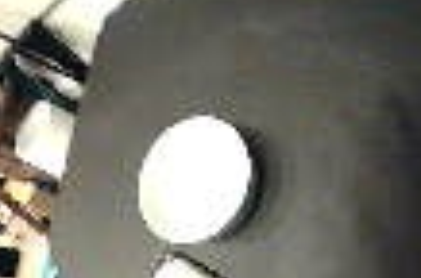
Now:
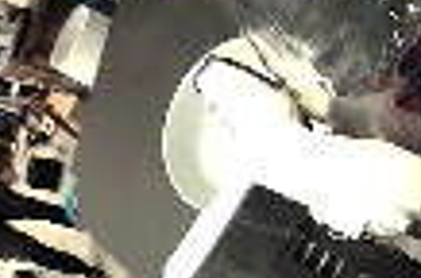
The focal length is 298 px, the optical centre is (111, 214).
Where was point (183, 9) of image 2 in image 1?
[141, 104]
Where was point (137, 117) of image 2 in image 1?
[110, 190]
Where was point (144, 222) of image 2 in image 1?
[128, 270]
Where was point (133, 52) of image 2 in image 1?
[101, 139]
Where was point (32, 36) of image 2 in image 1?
out of view
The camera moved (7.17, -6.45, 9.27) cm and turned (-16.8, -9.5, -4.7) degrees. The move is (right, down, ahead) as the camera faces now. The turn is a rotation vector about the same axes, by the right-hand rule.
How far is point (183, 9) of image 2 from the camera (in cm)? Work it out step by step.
Same point in image 1: (141, 104)
Lens distortion: too large to triangulate
Depth by eye ≈ 43.5 cm
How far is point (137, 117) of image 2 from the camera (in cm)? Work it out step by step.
Same point in image 1: (110, 190)
Lens distortion: small
Without the rotation = (110, 190) rotated by (16.8, 9.5, 4.7) degrees = (168, 98)
Disparity in x = 168 − 137 = 31 px
Pixels from centre = 168 − 111 = 57 px
Depth = (focal length × move right − pixels from centre × move ahead) ÷ disparity = (298 × 7.17 − 57 × 9.27) ÷ 31 = (2136.66 − 528.39) ÷ 31 = 1608.27 ÷ 31 = 51.9 cm
